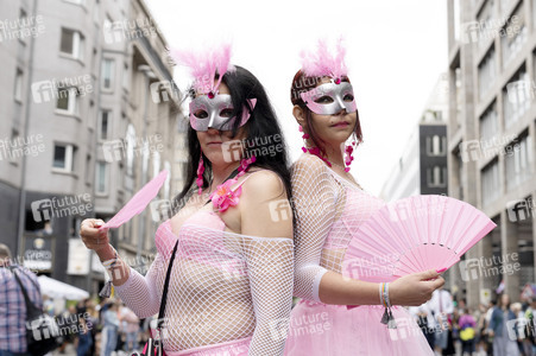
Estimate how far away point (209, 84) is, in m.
1.558
